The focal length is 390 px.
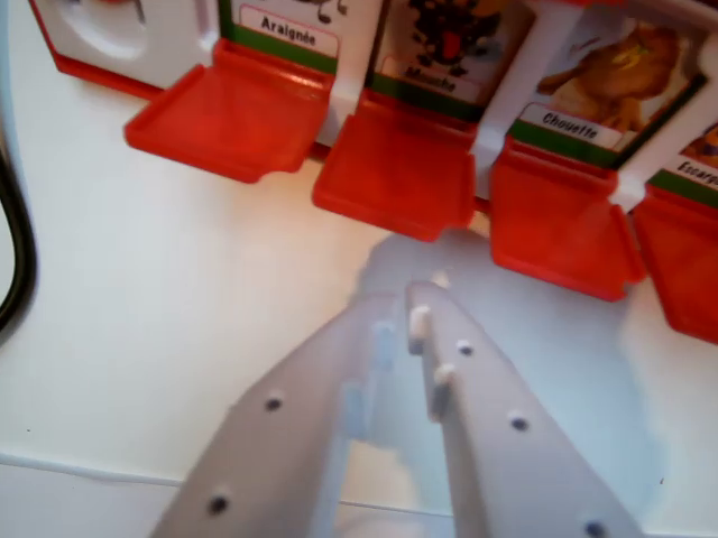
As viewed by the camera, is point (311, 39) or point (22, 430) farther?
point (22, 430)

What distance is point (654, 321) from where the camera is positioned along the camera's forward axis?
0.110 meters

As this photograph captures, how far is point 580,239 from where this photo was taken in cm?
7.1

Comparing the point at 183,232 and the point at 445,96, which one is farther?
the point at 183,232

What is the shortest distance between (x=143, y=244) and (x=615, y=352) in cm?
13.8

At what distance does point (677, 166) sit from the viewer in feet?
0.273

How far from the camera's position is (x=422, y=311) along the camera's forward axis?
0.079m

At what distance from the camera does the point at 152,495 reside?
12.1cm

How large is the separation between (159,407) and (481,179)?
0.112 metres

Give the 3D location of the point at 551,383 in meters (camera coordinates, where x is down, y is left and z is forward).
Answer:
(0.037, -0.055, 0.113)

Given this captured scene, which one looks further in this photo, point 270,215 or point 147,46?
point 270,215

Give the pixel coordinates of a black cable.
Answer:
(16,241)

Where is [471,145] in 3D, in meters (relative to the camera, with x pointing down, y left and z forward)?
(-0.024, -0.023, 0.082)

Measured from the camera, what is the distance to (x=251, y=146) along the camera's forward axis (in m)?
0.068

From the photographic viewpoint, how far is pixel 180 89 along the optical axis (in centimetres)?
7.2

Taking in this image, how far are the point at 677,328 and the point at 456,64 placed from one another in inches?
2.45

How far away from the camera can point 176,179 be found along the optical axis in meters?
0.108

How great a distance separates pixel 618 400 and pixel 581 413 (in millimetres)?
11
